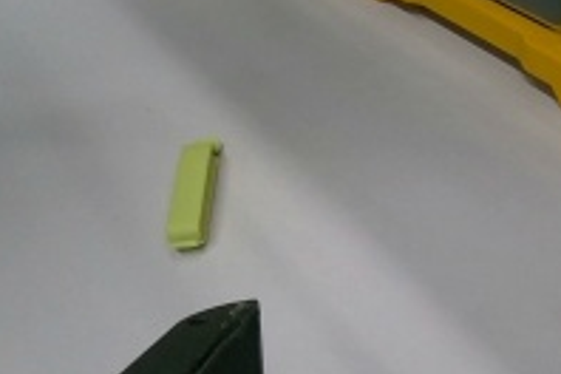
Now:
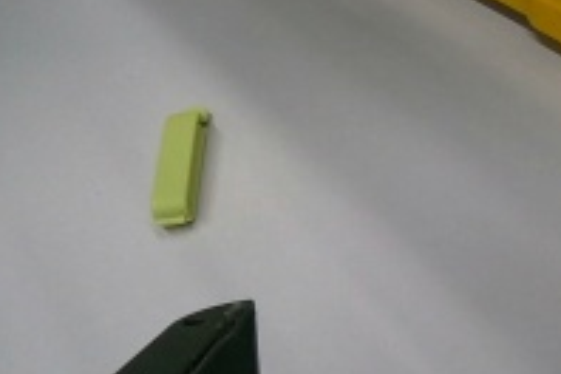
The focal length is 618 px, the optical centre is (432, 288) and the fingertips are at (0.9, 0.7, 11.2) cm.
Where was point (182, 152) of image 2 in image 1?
[196, 180]
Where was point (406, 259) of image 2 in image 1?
[403, 281]
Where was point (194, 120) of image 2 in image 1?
[207, 150]
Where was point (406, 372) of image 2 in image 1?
out of view
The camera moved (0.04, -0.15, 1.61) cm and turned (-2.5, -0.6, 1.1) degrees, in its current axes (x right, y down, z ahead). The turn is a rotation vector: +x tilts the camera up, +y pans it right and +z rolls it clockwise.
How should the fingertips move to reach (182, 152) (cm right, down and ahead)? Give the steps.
Same point in image 1: (196, 180)
Lens distortion: small
Without the rotation = (196, 180) rotated by (2.5, 0.6, -1.1) degrees = (199, 157)
Parallax in x = 199 - 182 = 17 px
Pixels from centre = 199 - 432 = -233 px
Depth = (focal length · move right - pixels from centre · move ahead) / parallax = (618 · 0.04 - (-233) · 1.61) / 17 = (24.72 - (-375.13)) / 17 = 399.85 / 17 = 23.5 cm
Right of the camera = (x - centre x) · depth / focal length = (182 - 432) · 23.5 / 618 = -9.5 cm
Down from the camera = (y - centre y) · depth / focal length = (152 - 288) · 23.5 / 618 = -5.2 cm
Offset = (right, down, depth) - fingertips = (-9.5, -5.2, 23.5) - (0.9, 0.7, 11.2) = (-10.4, -5.9, 12.3) cm
Would closing now pinch that exact spot? no
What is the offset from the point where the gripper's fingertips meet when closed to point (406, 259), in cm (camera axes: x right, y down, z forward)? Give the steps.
Same point in image 1: (403, 281)
Lens distortion: small
Without the rotation = (403, 281) rotated by (2.5, 0.6, -1.1) degrees = (409, 255)
Parallax in y = 255 - 259 = -4 px, too small to triangulate
Estimated depth ≈ 21.1 cm
Right of the camera = (x - centre x) · depth / focal length = (406 - 432) · 21.1 / 618 = -0.9 cm
Down from the camera = (y - centre y) · depth / focal length = (259 - 288) · 21.1 / 618 = -1.0 cm
Offset = (right, down, depth) - fingertips = (-0.9, -1.0, 21.1) - (0.9, 0.7, 11.2) = (-1.8, -1.7, 9.9) cm
Would closing now pinch that exact spot? no
